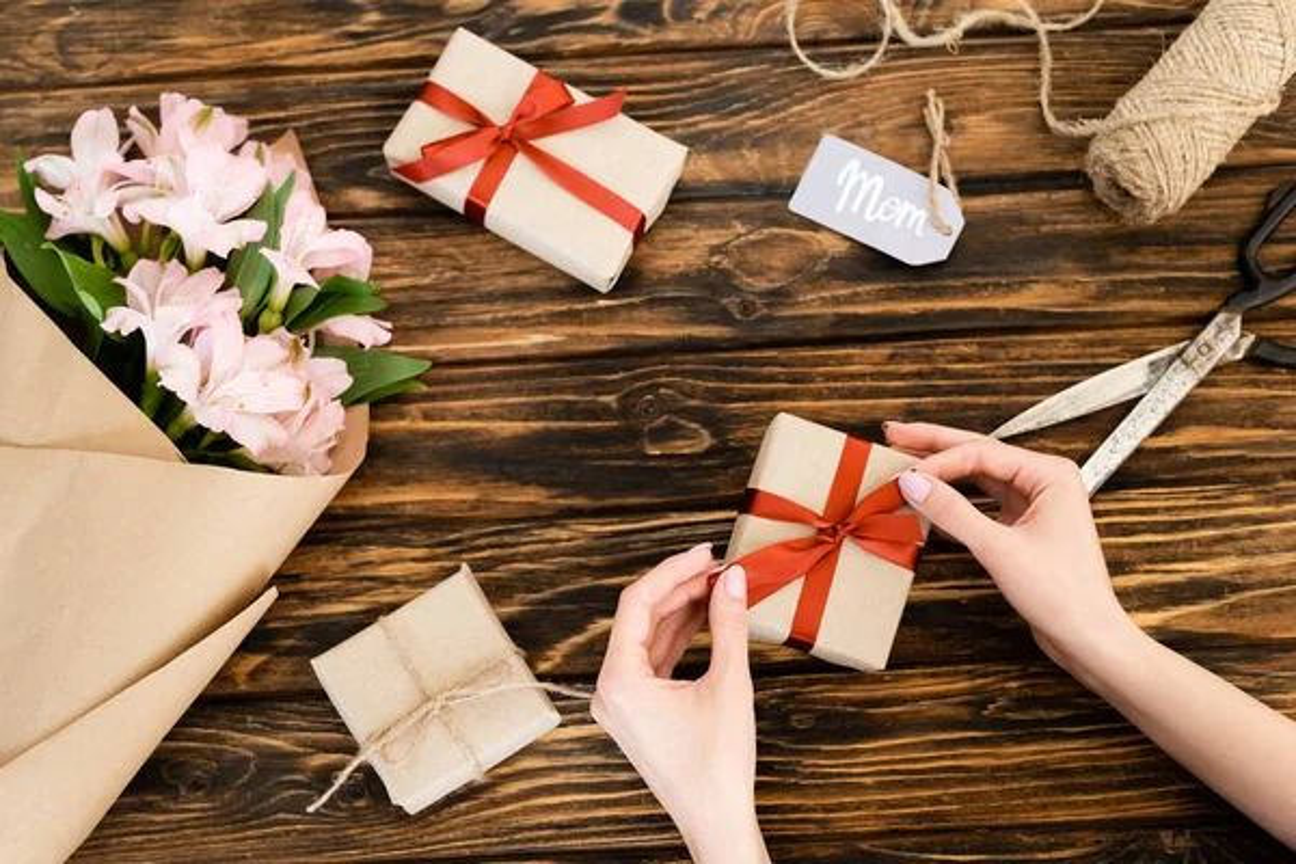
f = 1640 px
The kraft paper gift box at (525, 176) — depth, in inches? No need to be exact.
about 34 inches
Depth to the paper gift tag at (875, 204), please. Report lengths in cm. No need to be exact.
about 88 centimetres
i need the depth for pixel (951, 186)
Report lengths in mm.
about 879 millimetres
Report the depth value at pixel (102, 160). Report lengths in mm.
about 740 millimetres
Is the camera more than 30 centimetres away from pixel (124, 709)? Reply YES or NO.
YES
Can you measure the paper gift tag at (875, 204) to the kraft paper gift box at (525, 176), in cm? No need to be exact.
about 19 centimetres
